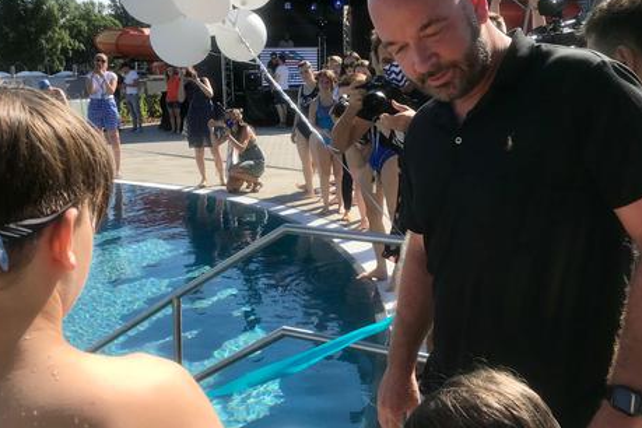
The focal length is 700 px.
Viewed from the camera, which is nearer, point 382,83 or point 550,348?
point 550,348

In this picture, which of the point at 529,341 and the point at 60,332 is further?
the point at 529,341

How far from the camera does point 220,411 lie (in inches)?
172

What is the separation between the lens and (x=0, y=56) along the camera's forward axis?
51.2 metres

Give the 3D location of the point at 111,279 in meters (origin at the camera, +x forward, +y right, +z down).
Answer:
(7.15, -2.15, 0.67)

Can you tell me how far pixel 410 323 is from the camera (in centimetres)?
193

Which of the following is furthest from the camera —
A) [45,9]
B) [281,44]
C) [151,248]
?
[45,9]

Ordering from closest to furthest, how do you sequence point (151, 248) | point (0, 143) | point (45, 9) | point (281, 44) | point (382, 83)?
point (0, 143)
point (382, 83)
point (151, 248)
point (281, 44)
point (45, 9)

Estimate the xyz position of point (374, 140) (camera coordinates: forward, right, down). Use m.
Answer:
(6.10, 0.46, -0.64)

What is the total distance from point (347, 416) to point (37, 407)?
3490 mm

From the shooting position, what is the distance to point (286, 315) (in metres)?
5.98

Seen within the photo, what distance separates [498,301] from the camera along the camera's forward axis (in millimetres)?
1593

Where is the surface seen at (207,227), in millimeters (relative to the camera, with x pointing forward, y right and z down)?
(8757, -1421, 166)

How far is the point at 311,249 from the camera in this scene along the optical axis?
7726 mm

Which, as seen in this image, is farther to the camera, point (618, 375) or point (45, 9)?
point (45, 9)

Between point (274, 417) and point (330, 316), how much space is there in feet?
5.54

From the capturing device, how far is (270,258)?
300 inches

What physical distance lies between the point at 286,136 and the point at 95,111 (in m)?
6.04

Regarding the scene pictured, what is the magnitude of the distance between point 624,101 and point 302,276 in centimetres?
561

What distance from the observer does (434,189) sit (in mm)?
1704

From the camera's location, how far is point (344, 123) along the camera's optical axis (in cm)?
482

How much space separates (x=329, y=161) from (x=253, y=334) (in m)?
3.21

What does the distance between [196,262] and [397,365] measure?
5.90 meters
